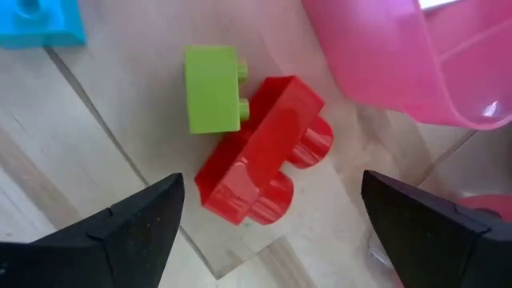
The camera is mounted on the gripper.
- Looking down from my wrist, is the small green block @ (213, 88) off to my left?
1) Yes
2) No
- 1
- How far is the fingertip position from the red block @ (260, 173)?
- 1 cm
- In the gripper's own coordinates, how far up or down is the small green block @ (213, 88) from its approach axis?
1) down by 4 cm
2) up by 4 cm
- 2
